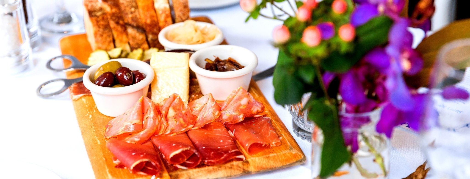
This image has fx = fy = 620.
Prompt: What length does the green olive at (107, 68) have?
A) 14 millimetres
B) 28 millimetres
Response: B

Prompt: Jaw opening for the wedge of pale cheese at (170, 75)?
A) 34 millimetres
B) 69 millimetres
C) 137 millimetres
Response: A

Prompt: Measure the width of the prosciutto slice at (214, 144) from the image.
A) 37 millimetres
B) 53 millimetres
Response: A

Prompt: Distance, the prosciutto slice at (214, 144) to the green olive at (107, 68)?
A) 311 millimetres
B) 70 millimetres
C) 148 millimetres
Response: C

Prompt: How much jaw opening does the white ceramic bowl at (120, 94) require?
A) 686 millimetres
B) 312 millimetres
C) 142 millimetres
D) 64 millimetres
Response: D

